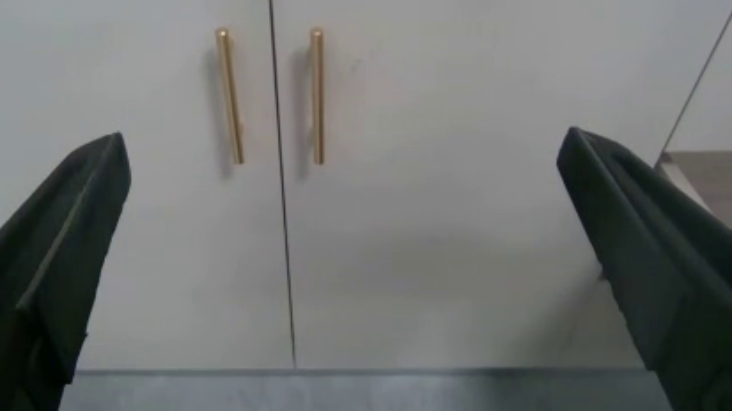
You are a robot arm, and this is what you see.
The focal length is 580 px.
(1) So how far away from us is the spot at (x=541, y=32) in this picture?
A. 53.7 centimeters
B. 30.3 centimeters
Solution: A
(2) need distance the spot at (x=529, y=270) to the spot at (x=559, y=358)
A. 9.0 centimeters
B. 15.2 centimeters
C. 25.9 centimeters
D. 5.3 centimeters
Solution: C
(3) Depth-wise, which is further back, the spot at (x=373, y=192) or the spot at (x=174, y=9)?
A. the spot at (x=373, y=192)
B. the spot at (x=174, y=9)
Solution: A
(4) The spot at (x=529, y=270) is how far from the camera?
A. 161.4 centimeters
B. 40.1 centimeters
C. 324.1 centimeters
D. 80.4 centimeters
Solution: D
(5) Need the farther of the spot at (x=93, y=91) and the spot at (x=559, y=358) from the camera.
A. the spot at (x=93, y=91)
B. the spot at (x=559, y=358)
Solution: B
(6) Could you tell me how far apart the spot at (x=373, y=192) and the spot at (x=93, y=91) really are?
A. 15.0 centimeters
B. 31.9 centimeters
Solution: B
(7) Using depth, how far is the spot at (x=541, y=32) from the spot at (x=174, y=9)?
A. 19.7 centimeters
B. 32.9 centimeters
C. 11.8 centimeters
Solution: B
